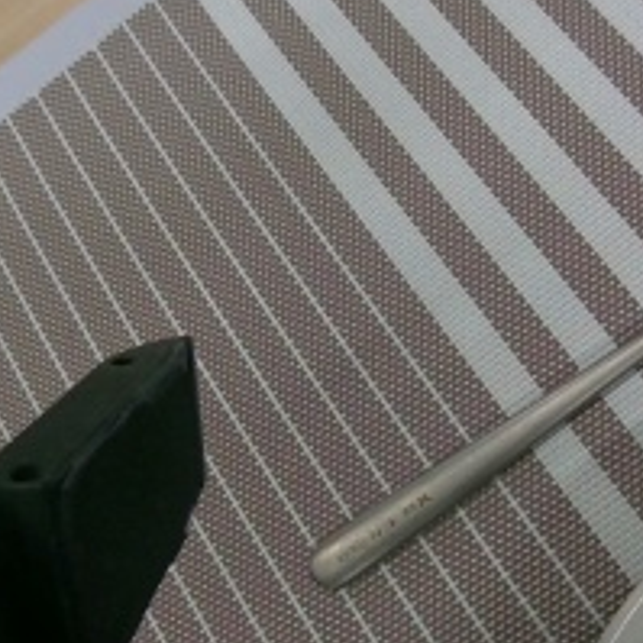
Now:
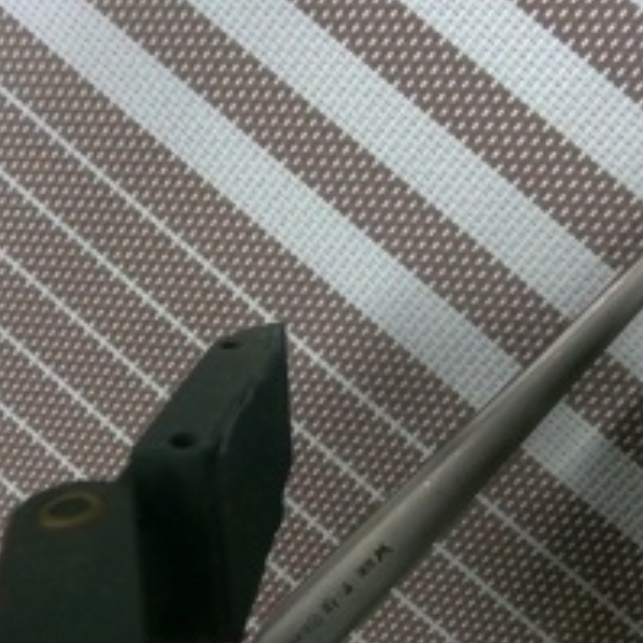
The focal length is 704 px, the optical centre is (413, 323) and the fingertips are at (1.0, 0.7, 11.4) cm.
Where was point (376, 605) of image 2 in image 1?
[405, 545]
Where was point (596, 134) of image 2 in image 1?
[623, 263]
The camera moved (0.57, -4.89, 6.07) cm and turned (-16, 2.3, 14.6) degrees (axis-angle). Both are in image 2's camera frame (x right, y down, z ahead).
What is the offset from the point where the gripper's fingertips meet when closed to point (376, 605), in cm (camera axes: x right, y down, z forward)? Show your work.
In image 1: (405, 545)
Lens distortion: small
With the camera's turn undone = (405, 545) rotated by (16, -2.3, -14.6) degrees = (407, 342)
Shift in y = 342 - 605 = -263 px
Pixels from centre = 342 - 323 = 19 px
Depth = (focal length · move down - pixels from centre · move ahead) / shift = (704 · (-4.89) - 19 · 6.07) / (-263) = (-3442.56 - 115.33) / (-263) = -3557.89 / (-263) = 13.5 cm
Right of the camera = (x - centre x) · depth / focal length = (376 - 413) · 13.5 / 704 = -0.7 cm
Down from the camera = (y - centre y) · depth / focal length = (605 - 323) · 13.5 / 704 = 5.4 cm
From the fingertips = (right, down, depth) - fingertips = (-0.7, 5.4, 13.5) - (1.0, 0.7, 11.4) = (-1.7, 4.7, 2.1) cm
Between the fingers? no
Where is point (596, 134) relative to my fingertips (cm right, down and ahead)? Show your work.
In image 1: (623, 263)
Lens distortion: small
With the camera's turn undone = (623, 263) rotated by (16, -2.3, -14.6) degrees = (558, 6)
Shift in y = 6 - 134 = -128 px
Pixels from centre = 6 - 323 = -317 px
Depth = (focal length · move down - pixels from centre · move ahead) / shift = (704 · (-4.89) - (-317) · 6.07) / (-128) = (-3442.56 - (-1924.19)) / (-128) = -1518.37 / (-128) = 11.9 cm
Right of the camera = (x - centre x) · depth / focal length = (596 - 413) · 11.9 / 704 = 3.1 cm
Down from the camera = (y - centre y) · depth / focal length = (134 - 323) · 11.9 / 704 = -3.2 cm
From the fingertips = (right, down, depth) - fingertips = (3.1, -3.2, 11.9) - (1.0, 0.7, 11.4) = (2.1, -3.9, 0.5) cm
Between the fingers? no
